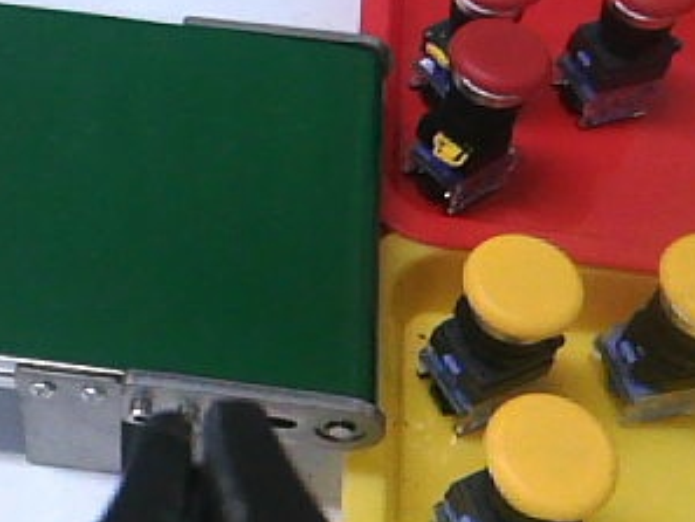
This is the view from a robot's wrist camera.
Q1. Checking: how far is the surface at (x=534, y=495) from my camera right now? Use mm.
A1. About 341 mm

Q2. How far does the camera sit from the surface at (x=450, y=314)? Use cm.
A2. About 45.6 cm

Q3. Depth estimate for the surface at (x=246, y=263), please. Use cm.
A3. About 37.7 cm

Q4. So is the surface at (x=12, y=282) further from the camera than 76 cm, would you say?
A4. No

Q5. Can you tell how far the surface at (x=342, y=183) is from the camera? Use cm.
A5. About 40.2 cm

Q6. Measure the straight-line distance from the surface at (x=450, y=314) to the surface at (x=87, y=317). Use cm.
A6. About 15.6 cm

